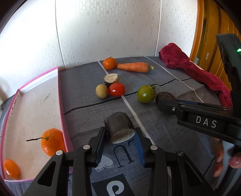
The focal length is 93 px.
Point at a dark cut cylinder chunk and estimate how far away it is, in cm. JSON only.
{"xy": [119, 128], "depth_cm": 9.8}
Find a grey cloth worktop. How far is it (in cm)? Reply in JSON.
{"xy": [84, 93], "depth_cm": 18.2}
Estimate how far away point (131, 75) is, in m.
0.222
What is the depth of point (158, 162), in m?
0.057
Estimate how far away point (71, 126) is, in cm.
13.0
